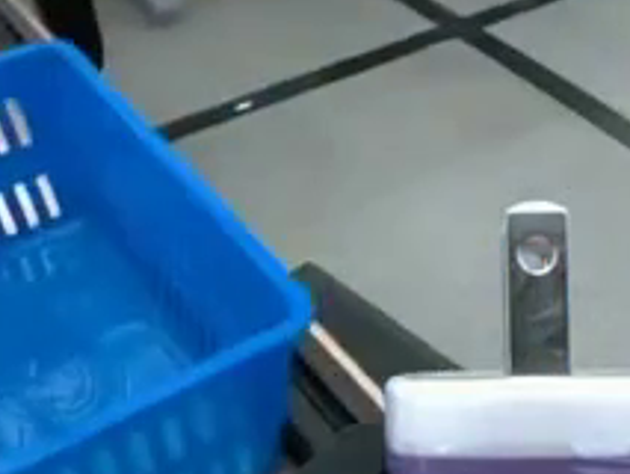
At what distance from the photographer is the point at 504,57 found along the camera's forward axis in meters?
2.034

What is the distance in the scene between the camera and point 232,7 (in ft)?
7.644

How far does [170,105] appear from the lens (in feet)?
6.589

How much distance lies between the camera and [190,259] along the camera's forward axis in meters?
0.242

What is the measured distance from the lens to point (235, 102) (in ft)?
6.553

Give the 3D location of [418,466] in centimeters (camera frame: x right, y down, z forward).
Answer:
(0.9, 2.0, 8.3)

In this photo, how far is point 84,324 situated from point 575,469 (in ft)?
0.725

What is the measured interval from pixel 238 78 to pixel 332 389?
1884 millimetres

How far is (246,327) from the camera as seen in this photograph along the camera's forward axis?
221 mm

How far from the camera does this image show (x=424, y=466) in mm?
82

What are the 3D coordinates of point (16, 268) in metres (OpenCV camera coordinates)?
(-0.090, 0.010, 0.304)

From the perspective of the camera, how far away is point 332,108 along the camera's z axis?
1939mm

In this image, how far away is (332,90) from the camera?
2.000m

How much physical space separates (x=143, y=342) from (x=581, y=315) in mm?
1238

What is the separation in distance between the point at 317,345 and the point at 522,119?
1.678m

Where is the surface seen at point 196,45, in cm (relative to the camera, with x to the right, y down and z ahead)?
(-25.3, -41.9, 220.1)

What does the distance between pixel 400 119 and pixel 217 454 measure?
1.717 meters
